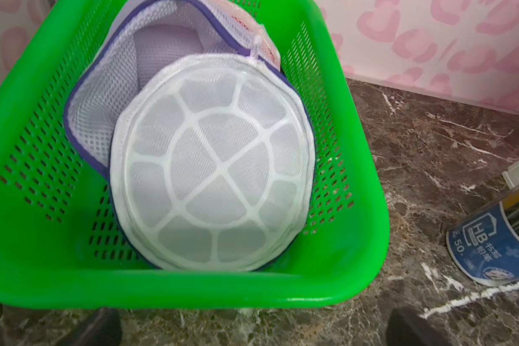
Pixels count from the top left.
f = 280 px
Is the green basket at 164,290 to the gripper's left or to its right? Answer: left
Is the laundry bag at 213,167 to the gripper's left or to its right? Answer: left
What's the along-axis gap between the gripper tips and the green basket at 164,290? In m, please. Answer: 0.040
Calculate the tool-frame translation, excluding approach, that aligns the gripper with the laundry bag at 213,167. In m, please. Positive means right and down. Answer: [-0.033, 0.021]
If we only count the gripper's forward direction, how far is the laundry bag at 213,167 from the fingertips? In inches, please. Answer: 5.7
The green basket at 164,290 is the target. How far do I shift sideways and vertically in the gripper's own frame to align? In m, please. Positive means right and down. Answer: [-0.045, 0.033]
